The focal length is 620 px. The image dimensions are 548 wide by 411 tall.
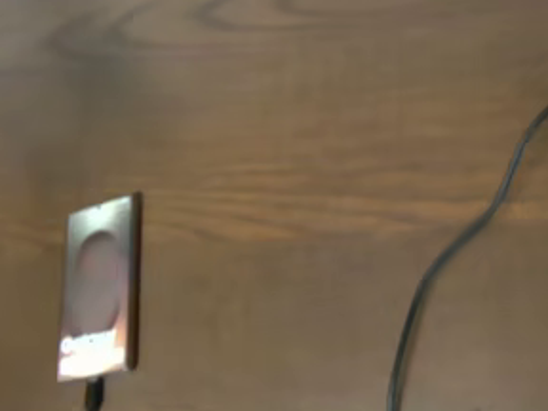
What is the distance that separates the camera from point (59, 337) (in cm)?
57.3

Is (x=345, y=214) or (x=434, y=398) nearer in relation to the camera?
(x=434, y=398)

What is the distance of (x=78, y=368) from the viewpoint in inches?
21.40

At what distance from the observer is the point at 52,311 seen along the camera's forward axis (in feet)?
1.934

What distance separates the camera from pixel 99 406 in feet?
1.724

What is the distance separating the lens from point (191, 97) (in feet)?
2.027

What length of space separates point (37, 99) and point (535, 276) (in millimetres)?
558

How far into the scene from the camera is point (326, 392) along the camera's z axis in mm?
441

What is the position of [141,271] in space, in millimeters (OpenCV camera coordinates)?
(-113, 59, 562)

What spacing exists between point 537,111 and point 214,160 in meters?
0.282

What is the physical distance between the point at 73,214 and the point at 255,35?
244 mm

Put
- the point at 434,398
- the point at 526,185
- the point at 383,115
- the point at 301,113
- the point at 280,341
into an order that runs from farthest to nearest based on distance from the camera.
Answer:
1. the point at 301,113
2. the point at 383,115
3. the point at 280,341
4. the point at 526,185
5. the point at 434,398

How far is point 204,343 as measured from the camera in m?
0.504

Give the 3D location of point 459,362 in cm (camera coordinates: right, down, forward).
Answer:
(12.7, 10.8, 40.5)

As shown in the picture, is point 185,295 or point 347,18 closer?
point 185,295

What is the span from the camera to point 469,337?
40.9 centimetres

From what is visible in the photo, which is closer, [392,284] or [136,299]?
[392,284]

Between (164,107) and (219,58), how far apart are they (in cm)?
7.2

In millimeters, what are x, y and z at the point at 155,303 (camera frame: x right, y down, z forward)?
(-99, 84, 541)

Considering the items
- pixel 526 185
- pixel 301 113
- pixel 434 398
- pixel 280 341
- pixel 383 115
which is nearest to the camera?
pixel 434 398

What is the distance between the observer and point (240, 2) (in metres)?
0.641

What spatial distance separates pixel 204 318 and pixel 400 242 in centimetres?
17.3

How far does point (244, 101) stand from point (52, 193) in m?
0.217
